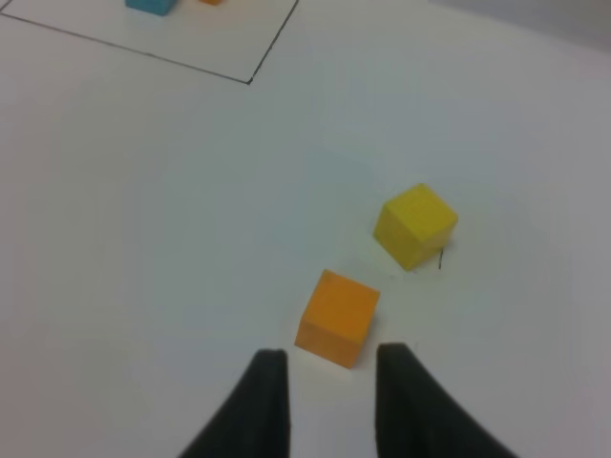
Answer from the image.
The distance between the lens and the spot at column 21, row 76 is 50.3 cm.
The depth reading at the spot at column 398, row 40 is 61.5 cm.
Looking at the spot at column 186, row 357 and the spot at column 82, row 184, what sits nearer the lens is the spot at column 186, row 357.
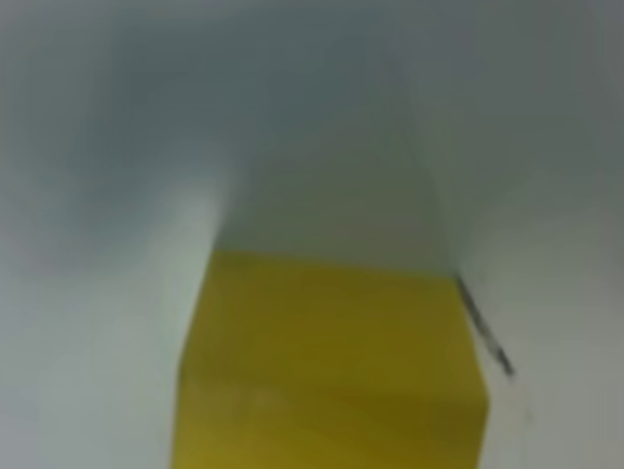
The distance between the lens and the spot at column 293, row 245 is 16.5 cm.
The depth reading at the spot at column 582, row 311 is 16.8 cm.
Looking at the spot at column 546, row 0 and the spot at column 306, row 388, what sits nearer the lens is the spot at column 306, row 388.
